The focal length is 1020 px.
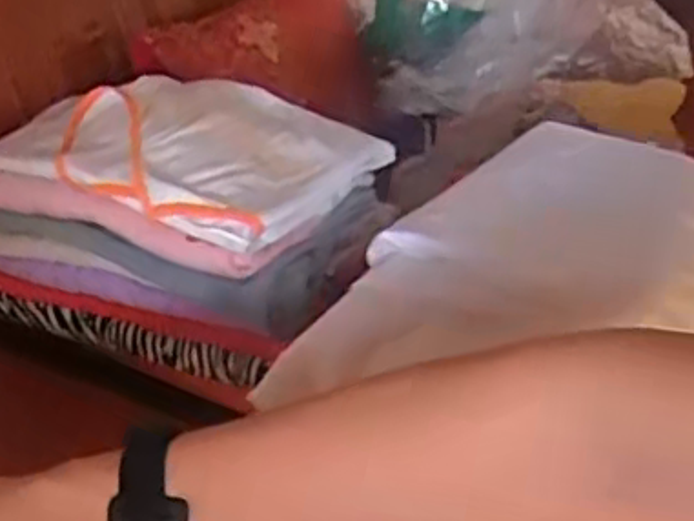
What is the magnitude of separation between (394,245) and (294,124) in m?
0.165

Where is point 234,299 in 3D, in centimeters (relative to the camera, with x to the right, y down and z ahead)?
(-6.7, 2.3, 59.8)

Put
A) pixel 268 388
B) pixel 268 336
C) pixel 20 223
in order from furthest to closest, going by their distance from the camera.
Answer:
pixel 20 223 → pixel 268 336 → pixel 268 388

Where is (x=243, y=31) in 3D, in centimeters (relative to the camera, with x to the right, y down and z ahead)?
(-9.5, -20.9, 92.4)

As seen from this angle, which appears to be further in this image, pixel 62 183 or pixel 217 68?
pixel 217 68

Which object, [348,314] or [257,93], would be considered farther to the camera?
[257,93]

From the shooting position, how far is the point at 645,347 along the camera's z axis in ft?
1.133

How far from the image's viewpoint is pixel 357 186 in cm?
66.7

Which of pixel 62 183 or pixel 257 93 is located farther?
pixel 257 93

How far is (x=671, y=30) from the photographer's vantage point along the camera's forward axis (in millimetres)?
1059

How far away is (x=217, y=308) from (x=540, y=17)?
0.634m

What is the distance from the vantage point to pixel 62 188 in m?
0.632

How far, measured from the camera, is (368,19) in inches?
40.67

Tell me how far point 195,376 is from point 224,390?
0.080ft

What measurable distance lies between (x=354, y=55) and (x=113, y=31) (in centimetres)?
27.4

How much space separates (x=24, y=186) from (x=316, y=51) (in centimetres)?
48.7

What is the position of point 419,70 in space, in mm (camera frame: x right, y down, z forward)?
(74, -195, 1051)

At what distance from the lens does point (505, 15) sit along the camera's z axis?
1071mm

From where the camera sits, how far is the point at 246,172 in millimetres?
616

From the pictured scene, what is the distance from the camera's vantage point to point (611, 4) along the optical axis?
1.034 m

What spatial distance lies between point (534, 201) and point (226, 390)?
0.235m

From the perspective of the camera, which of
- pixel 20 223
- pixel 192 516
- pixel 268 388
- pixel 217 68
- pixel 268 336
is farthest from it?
pixel 217 68

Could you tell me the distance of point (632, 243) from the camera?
555 millimetres
